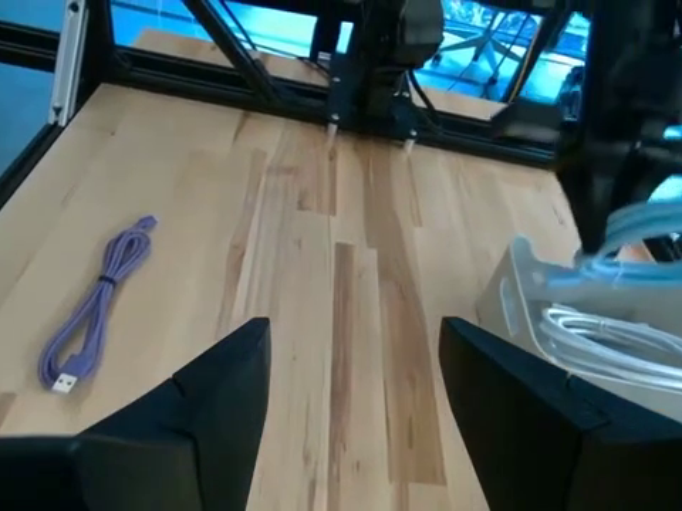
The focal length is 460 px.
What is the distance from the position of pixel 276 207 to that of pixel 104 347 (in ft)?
0.732

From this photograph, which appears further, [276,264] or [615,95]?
[276,264]

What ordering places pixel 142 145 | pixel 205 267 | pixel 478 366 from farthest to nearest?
pixel 142 145, pixel 205 267, pixel 478 366

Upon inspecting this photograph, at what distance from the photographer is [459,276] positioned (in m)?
0.485

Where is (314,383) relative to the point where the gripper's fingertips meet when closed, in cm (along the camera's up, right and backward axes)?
(-8.3, -2.6, -25.4)

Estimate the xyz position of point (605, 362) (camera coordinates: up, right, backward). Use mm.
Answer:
(-79, 194, -347)

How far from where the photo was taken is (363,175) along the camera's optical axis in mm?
568

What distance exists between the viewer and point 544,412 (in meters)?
0.067

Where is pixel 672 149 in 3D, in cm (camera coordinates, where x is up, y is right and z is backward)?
(7.2, 22.6, -32.3)

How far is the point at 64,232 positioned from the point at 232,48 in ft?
0.985

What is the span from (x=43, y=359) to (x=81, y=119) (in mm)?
321

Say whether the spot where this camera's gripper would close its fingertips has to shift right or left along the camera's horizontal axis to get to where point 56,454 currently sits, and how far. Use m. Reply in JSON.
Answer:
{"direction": "left", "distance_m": 0.027}

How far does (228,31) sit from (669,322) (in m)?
0.567

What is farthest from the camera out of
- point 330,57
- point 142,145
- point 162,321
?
point 330,57

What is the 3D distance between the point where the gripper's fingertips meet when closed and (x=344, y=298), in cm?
32.1

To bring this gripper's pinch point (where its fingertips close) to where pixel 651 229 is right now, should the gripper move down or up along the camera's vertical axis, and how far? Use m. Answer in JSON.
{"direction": "up", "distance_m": 0.037}

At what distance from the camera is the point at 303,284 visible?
429mm

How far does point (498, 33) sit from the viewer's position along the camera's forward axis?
9.834ft

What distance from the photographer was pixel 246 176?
516 mm

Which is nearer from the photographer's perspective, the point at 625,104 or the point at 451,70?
the point at 625,104

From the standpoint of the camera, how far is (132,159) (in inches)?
19.37

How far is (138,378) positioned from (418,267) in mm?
284

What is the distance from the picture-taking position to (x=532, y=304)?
1.534ft

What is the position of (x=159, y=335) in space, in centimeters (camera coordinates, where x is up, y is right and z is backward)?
(-6.4, -14.4, -35.9)

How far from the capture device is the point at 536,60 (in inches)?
95.69

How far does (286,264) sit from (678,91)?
0.320 m

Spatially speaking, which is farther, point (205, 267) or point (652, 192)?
point (205, 267)
